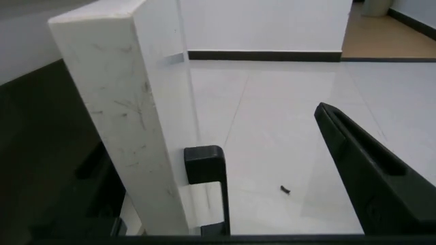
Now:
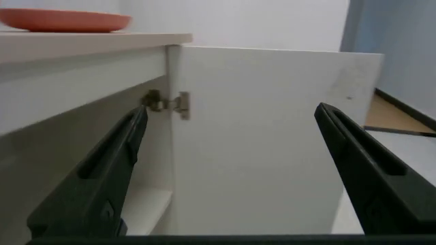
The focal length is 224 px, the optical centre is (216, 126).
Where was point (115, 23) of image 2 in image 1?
out of view
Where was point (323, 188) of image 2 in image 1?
hidden
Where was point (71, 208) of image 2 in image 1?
on the gripper
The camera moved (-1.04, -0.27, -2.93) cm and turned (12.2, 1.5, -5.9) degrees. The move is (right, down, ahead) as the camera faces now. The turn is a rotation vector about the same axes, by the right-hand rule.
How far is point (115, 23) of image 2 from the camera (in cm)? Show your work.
Same point in image 1: out of view, so can't triangulate
Depth by eye ~ 29.1 cm
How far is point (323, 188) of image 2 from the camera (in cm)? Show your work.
Same point in image 1: hidden, so can't triangulate
Depth by eye ~ 51.4 cm
